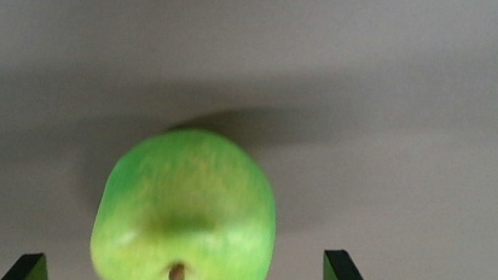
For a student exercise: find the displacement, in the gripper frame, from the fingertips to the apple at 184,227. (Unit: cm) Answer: left 0.2, up 0.5 and forward 1.6
